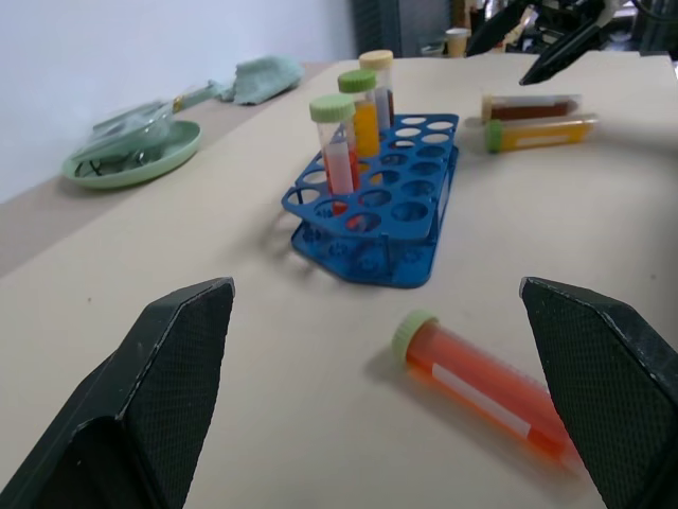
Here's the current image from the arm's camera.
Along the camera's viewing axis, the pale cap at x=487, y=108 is 54 centimetres out.
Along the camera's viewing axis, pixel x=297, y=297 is 32 centimetres out.
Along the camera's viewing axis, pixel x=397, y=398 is 24 centimetres out.
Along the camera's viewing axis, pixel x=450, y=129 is 43 centimetres out.
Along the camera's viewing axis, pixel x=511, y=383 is 21 centimetres out.
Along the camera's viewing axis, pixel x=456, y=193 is 41 centimetres out.
